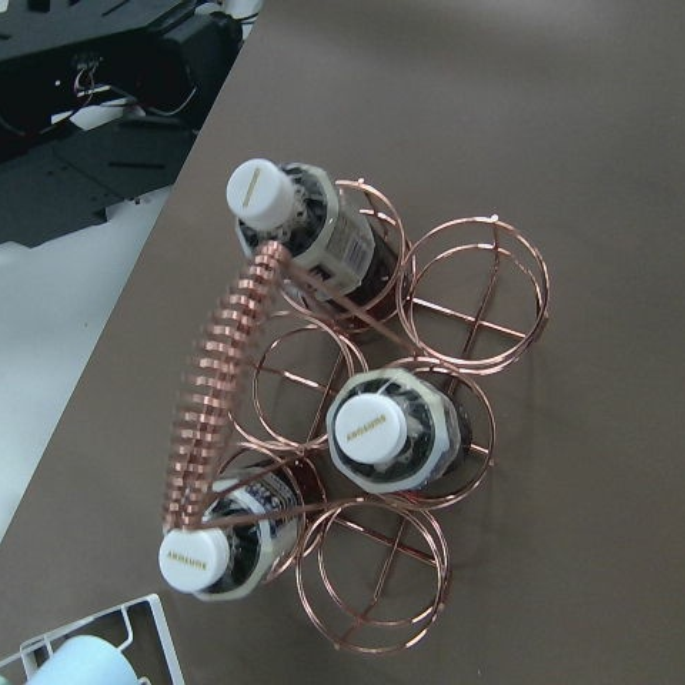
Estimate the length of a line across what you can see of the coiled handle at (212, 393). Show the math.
True span ≈ 15.7 cm
Edges: (166, 530), (262, 246)
Span in the image = √((262 − 166)² + (530 − 246)²) = 300 px
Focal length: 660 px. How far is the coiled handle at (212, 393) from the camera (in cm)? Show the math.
Distance = focal length × true span ÷ span in the image = 660 × 15.7 ÷ 300 = 34.5 cm
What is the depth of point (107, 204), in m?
0.696
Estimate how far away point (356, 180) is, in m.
0.540
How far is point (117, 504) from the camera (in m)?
0.565
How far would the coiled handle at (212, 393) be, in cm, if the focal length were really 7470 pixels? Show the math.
Distance = focal length × true span ÷ span in the image = 7470 × 15.7 ÷ 300 = 390.9 cm
